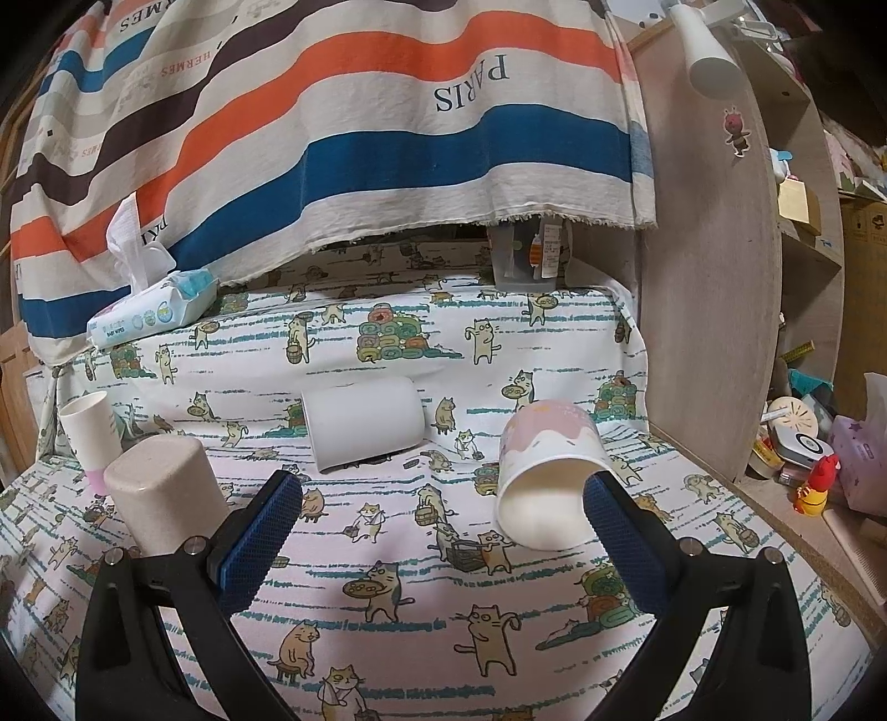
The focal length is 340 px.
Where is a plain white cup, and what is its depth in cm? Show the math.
Pixel: (371, 419)
Opposite edges: (356, 383), (374, 456)
Size in pixels = √((374 - 356)² + (456 - 383)²) = 75 px
Real size ≈ 7.1 cm
Distance = focal length × real size / size in pixels = 340 × 7.1 / 75 = 32.2 cm
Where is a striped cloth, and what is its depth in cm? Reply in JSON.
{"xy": [269, 131], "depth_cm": 28.5}
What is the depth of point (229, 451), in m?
0.334
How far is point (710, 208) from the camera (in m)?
0.224
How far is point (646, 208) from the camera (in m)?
0.286
